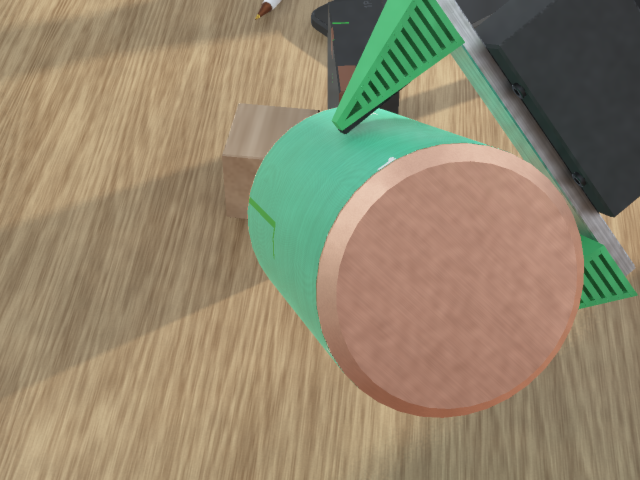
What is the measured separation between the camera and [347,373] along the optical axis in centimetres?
28.9

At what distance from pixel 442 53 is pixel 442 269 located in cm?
6.9

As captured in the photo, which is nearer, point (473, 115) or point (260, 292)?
point (260, 292)

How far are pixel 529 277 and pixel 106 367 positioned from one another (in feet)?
0.800

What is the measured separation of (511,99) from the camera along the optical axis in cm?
33.0

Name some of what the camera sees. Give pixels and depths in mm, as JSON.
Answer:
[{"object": "can", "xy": [418, 259], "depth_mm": 283}]

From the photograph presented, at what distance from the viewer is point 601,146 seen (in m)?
0.331

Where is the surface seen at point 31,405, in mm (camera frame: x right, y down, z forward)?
(-121, 69, 466)

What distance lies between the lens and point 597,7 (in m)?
0.322

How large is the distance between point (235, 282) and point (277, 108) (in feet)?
0.297

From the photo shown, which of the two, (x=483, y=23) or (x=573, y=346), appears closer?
(x=483, y=23)

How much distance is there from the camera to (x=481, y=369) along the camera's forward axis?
0.294 metres

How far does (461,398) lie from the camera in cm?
29.4

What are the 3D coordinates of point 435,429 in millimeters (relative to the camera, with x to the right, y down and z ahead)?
(47, 78, 457)

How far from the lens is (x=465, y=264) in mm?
287

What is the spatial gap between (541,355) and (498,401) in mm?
17

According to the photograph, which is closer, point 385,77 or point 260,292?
point 385,77

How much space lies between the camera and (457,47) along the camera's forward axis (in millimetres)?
318
